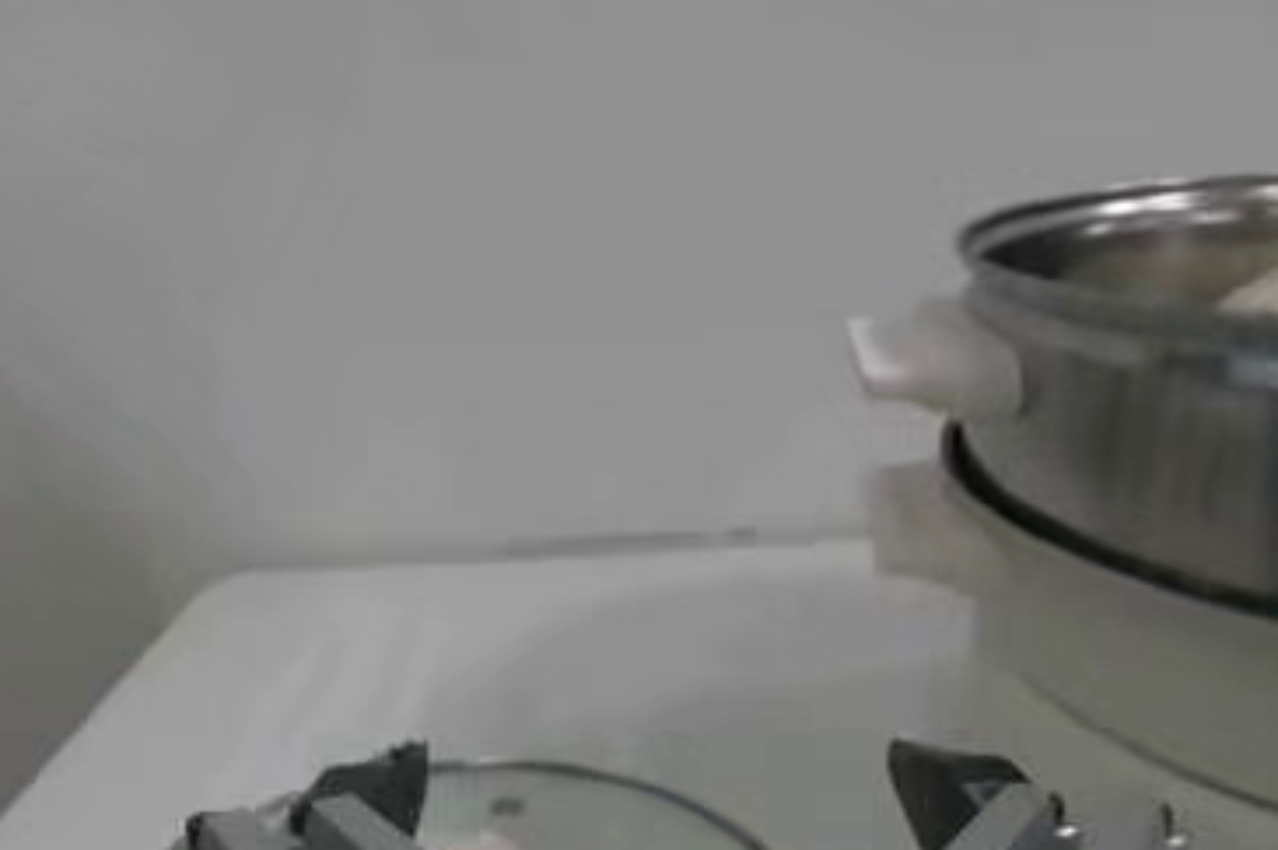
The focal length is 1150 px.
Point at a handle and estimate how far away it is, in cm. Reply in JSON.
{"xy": [936, 365], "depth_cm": 33.4}
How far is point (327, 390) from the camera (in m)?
0.70
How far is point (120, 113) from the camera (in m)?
0.65
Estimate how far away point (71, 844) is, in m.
0.48
